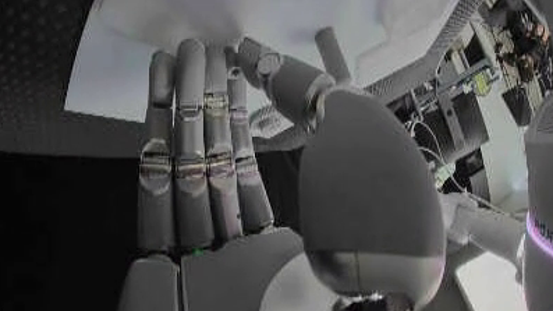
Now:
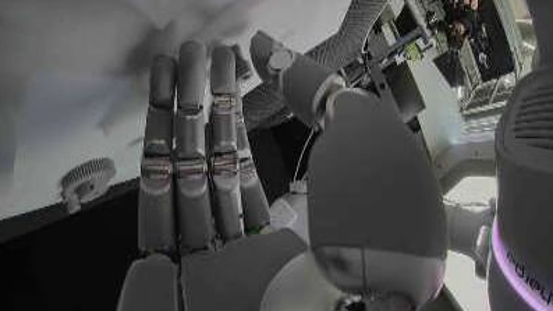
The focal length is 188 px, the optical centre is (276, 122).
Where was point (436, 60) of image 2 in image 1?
[505, 95]
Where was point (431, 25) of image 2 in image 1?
[500, 57]
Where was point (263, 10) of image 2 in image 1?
[402, 42]
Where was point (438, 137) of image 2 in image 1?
[500, 180]
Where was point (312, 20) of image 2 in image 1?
[415, 48]
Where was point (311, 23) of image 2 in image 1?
[414, 50]
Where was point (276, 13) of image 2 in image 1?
[405, 44]
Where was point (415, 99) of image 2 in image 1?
[480, 130]
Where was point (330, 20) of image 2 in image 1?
[422, 49]
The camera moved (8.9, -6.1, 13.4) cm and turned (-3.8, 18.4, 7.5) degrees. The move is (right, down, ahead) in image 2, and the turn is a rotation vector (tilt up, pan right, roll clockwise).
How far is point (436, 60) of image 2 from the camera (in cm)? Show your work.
In image 1: (505, 95)
Lens distortion: too large to triangulate
Depth by eye ≈ 255.3 cm
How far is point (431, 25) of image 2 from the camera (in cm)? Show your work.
In image 1: (500, 57)
Lens distortion: too large to triangulate
Depth by eye ≈ 164.6 cm
